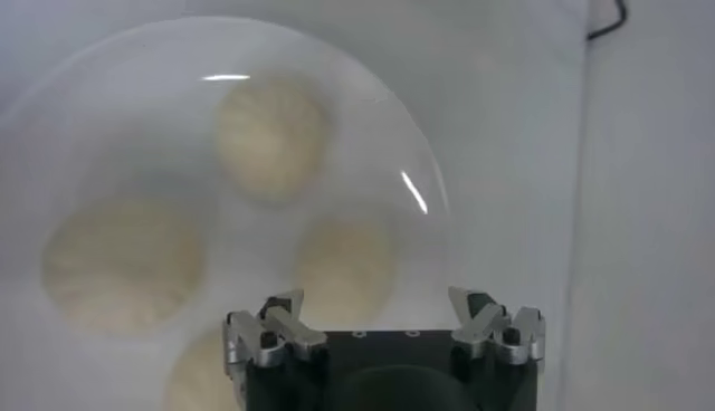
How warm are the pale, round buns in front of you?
I can't tell their temperature from a photo.
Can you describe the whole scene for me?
I'm looking down at several pale, round, bun-like items with a clear, shiny round plate or cover around them, on a light surface. My black and silver gripper is at the bottom of the view, and part of a dark cord shows at the top right. The image is hazy and a bit blurry.
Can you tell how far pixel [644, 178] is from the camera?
35 cm
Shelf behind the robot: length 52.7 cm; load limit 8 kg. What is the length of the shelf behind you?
52.7 cm
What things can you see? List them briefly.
Pale round buns, a clear shiny plate or cover, a white surface, a dark cord, gripper jaws.
